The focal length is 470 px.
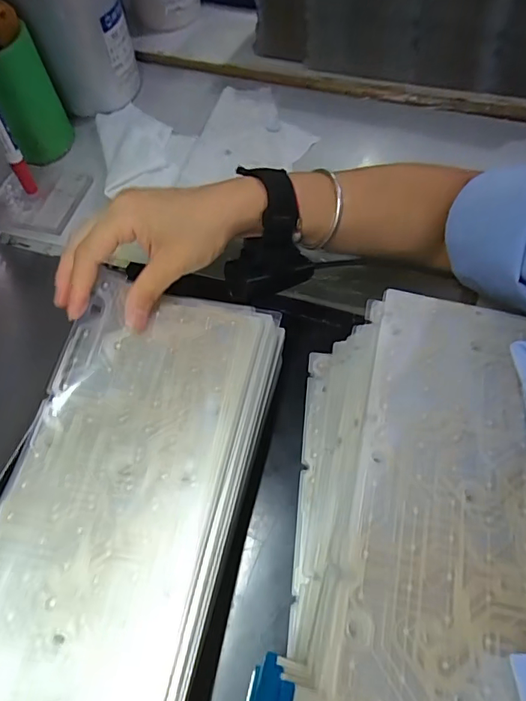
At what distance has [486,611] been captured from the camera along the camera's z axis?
0.220 meters

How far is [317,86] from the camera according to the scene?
24.21 inches

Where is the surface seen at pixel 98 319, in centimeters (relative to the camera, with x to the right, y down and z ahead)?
(-11.6, -2.1, 33.3)

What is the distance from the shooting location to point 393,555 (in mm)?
231

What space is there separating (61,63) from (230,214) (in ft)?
1.196

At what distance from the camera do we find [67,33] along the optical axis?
20.34 inches

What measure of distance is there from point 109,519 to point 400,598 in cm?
16.6

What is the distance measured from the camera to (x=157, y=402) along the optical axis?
1.030 ft

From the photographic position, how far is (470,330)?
305 mm

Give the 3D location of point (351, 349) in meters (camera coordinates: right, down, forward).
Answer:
(0.069, 0.000, 0.363)

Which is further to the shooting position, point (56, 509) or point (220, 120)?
point (220, 120)

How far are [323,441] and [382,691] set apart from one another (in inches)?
6.43

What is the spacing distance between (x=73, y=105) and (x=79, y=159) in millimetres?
77

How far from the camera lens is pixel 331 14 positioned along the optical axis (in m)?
0.585

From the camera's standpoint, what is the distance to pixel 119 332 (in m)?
0.340

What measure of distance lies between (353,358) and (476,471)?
4.94 inches

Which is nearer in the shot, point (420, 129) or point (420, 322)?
point (420, 322)

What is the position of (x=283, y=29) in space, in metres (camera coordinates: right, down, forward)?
(0.027, -0.416, 0.623)

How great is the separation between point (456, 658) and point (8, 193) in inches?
22.40

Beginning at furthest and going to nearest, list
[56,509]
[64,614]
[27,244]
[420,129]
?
[420,129] → [27,244] → [56,509] → [64,614]

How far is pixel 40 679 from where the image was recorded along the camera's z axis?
0.231 metres

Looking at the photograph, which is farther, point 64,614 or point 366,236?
point 366,236

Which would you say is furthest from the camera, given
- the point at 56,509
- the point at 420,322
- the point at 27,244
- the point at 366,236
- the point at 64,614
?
the point at 27,244
